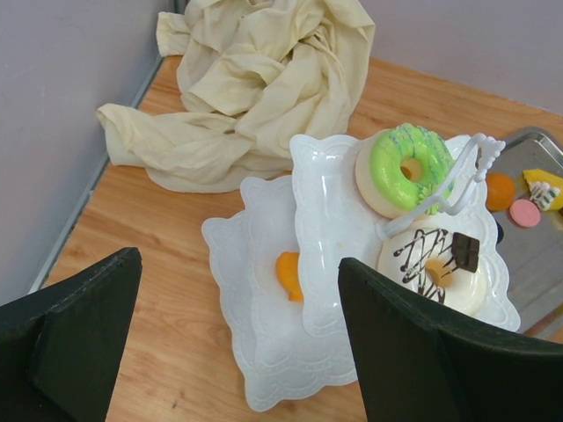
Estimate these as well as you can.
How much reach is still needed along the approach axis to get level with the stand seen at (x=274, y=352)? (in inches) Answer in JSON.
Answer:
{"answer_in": 1.9}
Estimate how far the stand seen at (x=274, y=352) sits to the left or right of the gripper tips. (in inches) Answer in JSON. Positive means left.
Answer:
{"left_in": -1.2}
